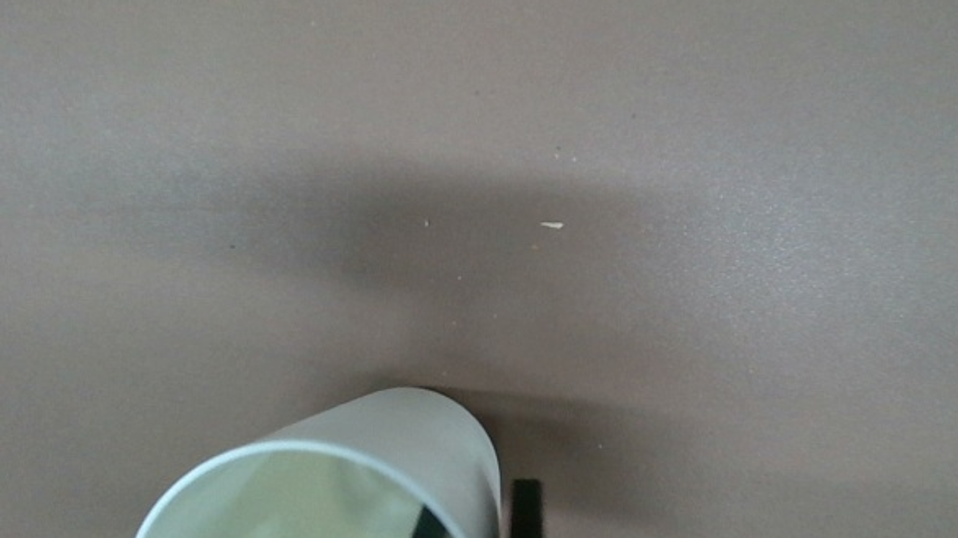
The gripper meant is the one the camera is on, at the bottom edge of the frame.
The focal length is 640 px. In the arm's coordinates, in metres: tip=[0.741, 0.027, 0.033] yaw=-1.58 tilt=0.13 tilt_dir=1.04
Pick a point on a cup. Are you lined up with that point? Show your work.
Cup: pixel (335, 484)
Spot straight below the gripper: (504, 467)
Gap right in the picture ≈ -0.049 m
Gap up in the picture ≈ -0.002 m
Picture right, in the arm's axes = (cos(yaw), sin(yaw)) = (cos(-1.58), sin(-1.58)) = (-0.009, -1.000)
Picture up, in the arm's axes = (-sin(yaw), cos(yaw)) = (1.000, -0.009)
Move = gap right · picture right + gap up · picture up = -0.049 · (-0.009, -1.000) + (-0.002) · (1.000, -0.009) = (-0.002, 0.049) m
New position = tip + move = (0.741, 0.027) + (-0.002, 0.049) = (0.739, 0.076) m
Distance to move = √((-0.002)² + 0.049²) = 0.049 m
Lined up (within 0.02 m)? 0.049 ≥ 0.02, so no
